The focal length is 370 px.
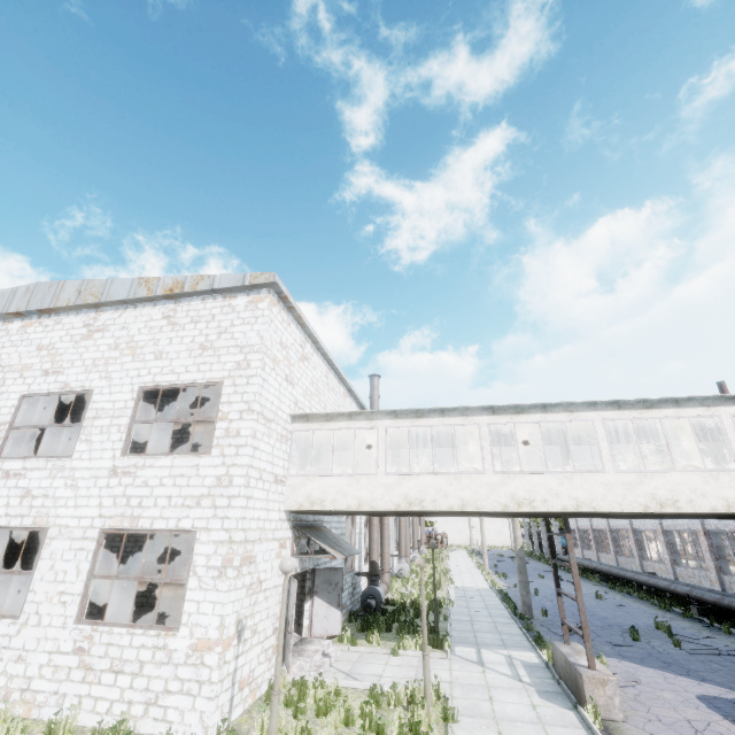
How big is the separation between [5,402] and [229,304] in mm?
8123

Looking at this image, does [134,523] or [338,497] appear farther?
[338,497]

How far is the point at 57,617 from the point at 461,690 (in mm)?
10496

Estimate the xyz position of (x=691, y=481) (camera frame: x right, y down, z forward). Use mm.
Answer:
(8559, 3015, 9695)

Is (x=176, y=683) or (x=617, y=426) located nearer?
(x=176, y=683)

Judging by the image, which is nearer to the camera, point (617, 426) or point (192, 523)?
point (192, 523)

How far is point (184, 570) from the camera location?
18.0 m

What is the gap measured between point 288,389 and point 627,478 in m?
10.3

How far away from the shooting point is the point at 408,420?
11.8 m

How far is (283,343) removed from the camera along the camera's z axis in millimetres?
12328

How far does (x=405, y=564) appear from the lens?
1217 inches

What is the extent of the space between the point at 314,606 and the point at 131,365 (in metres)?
10.5

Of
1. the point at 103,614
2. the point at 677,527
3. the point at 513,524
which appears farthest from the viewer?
the point at 677,527

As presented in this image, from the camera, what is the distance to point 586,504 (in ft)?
32.7

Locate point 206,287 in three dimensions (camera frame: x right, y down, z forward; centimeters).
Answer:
(-522, -258, 1190)

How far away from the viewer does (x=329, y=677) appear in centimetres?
1073

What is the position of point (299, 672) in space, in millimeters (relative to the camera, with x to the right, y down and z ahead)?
(-1973, 8802, 10609)

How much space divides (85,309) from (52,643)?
9971 millimetres

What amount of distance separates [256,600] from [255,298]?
28.1ft

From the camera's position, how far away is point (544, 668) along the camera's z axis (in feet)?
38.0

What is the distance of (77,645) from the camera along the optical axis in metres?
8.65

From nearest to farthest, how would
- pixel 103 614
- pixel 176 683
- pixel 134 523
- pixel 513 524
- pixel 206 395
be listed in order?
1. pixel 176 683
2. pixel 134 523
3. pixel 103 614
4. pixel 513 524
5. pixel 206 395

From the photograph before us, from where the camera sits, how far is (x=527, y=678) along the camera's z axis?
10.9 meters
